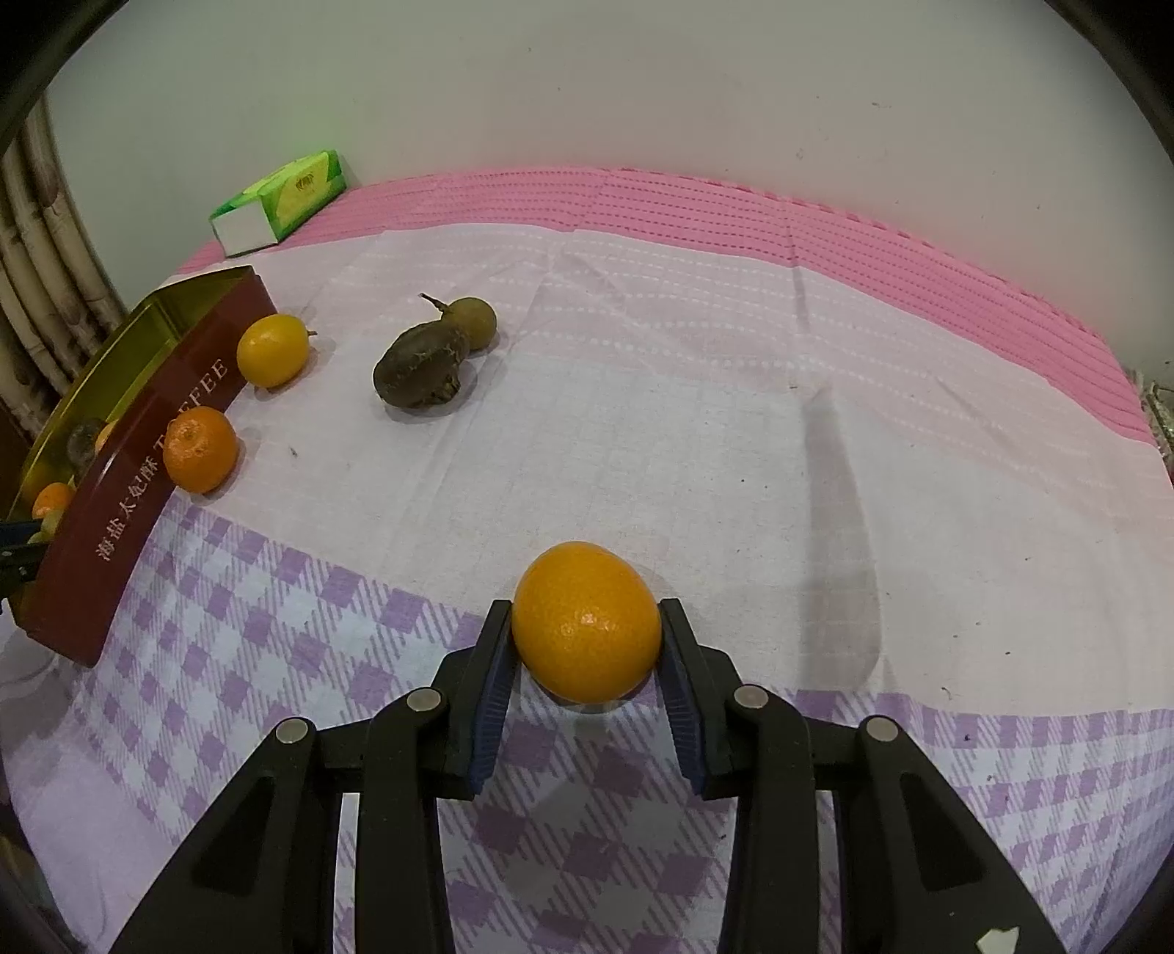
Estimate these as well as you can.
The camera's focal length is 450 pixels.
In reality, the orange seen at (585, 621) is 1.5 inches wide.
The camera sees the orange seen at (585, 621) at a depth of 3.9 inches.
